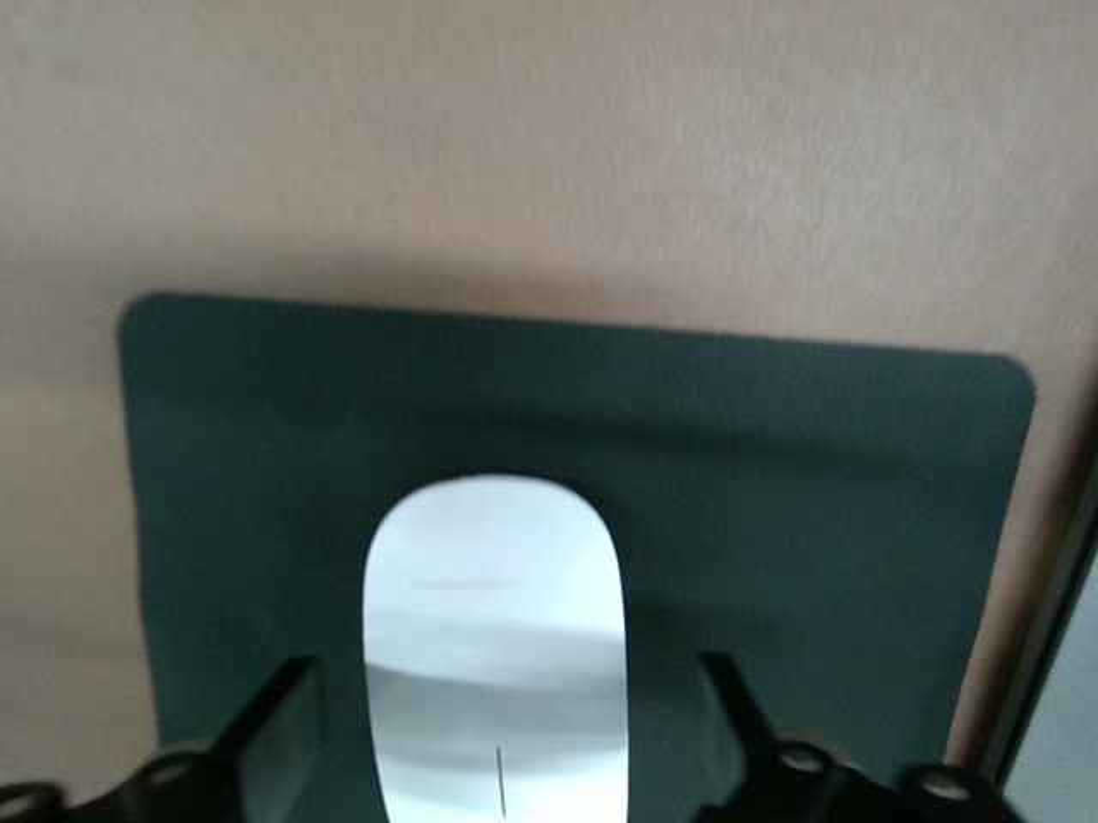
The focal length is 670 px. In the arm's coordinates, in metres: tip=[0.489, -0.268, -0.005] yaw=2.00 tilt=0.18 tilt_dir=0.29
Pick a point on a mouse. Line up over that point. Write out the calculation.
Mouse: at (494, 638)
Going straight down, the gripper lands at: (512, 670)
Error right in the picture: about -0.002 m
Error up in the picture: about 0.017 m
Picture right, in the arm's axes = (cos(yaw), sin(yaw)) = (cos(2.00), sin(2.00)) = (-0.416, 0.909)
Picture up, in the arm's axes = (-sin(yaw), cos(yaw)) = (-0.909, -0.416)
Move = error right * picture right + error up * picture up = -0.002 * (-0.416, 0.909) + 0.017 * (-0.909, -0.416) = (-0.015, -0.009) m
Target = tip + move = (0.489, -0.268) + (-0.015, -0.009) = (0.474, -0.277) m
Length of the move = sqrt((-0.015)^2 + (-0.009)^2) = 0.017 m
Already lined up (within 0.02 m)? 0.017 < 0.02, so yes
